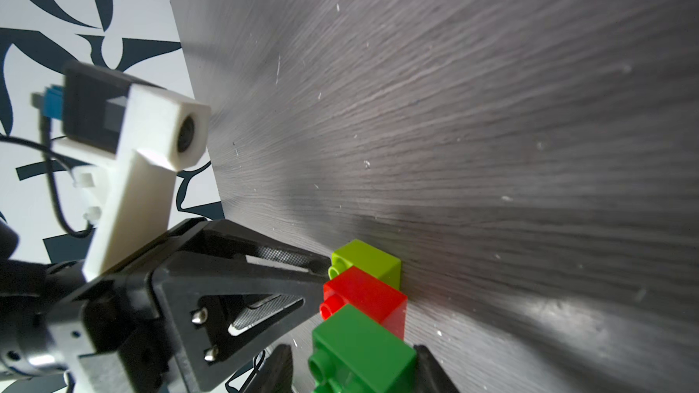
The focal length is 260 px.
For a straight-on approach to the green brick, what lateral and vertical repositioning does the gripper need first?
Right 1 millimetre; up 12 millimetres
